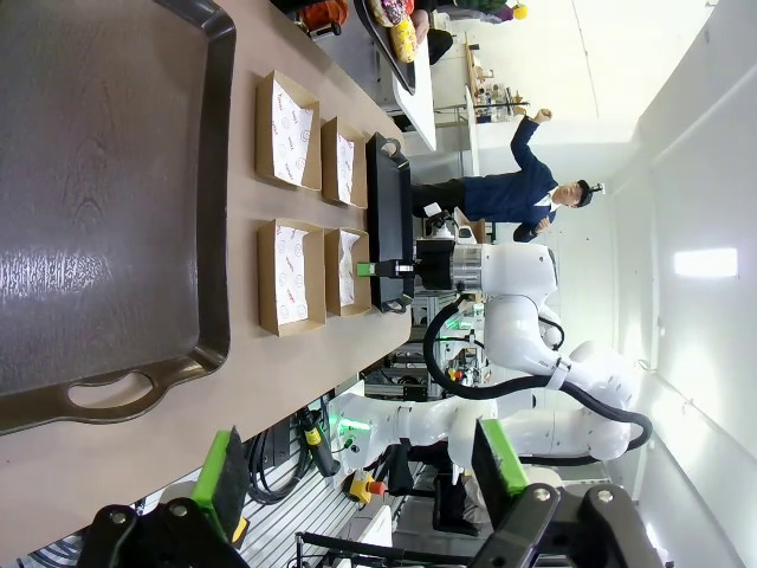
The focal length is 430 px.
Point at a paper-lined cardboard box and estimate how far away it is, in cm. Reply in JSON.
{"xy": [275, 266], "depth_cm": 50.8}
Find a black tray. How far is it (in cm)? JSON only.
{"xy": [116, 85], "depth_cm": 28.5}
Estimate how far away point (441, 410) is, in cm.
101.1
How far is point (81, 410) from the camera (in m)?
0.243
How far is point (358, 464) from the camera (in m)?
1.063
